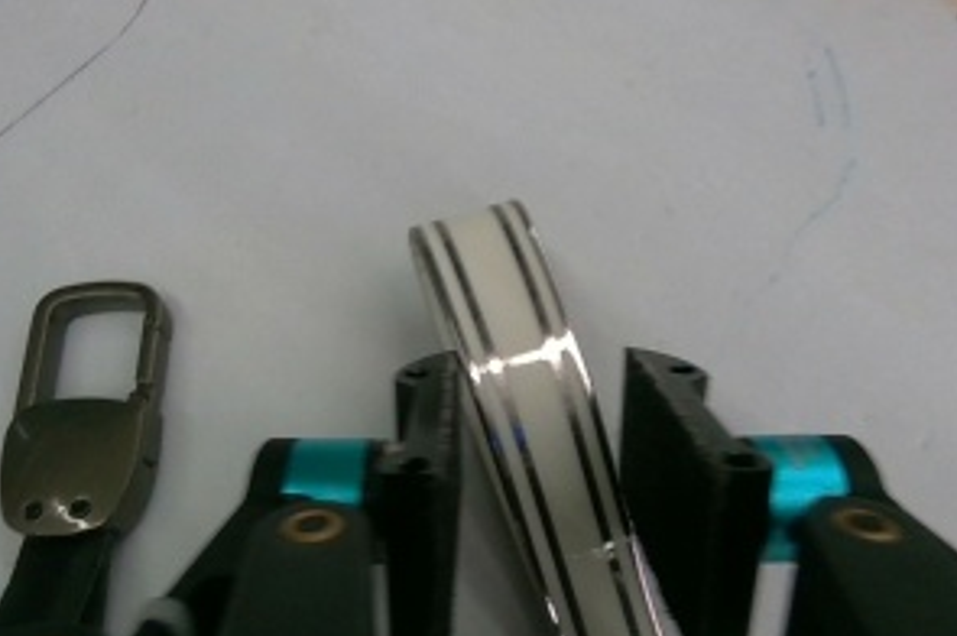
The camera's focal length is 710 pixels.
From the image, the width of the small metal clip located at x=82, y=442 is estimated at 0.02 metres.
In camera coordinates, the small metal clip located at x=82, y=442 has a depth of 0.10 metres.
